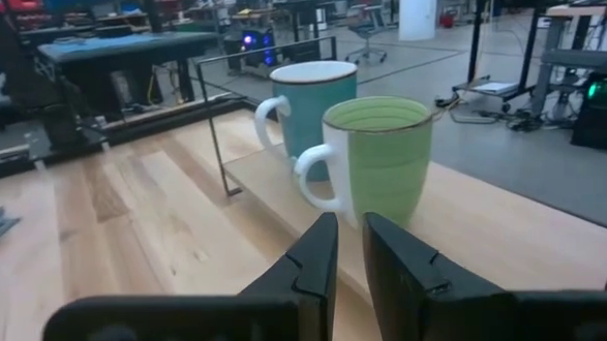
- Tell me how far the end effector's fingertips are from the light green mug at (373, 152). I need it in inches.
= 5.3
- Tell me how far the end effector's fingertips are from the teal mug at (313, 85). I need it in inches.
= 9.3
